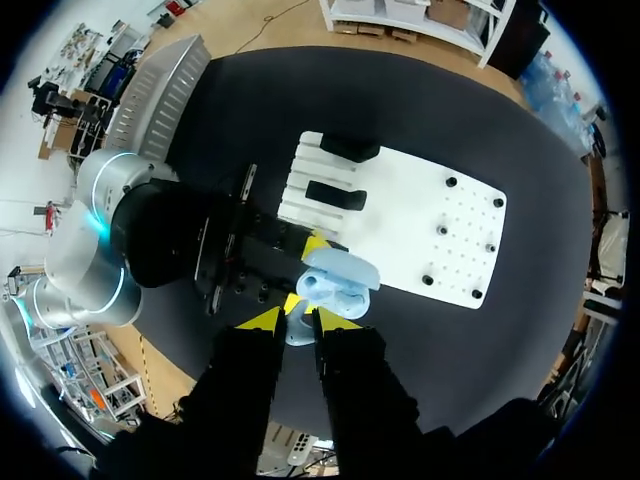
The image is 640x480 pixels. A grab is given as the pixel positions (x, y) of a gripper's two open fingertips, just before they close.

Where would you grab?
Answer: [[304, 190], [370, 208]]

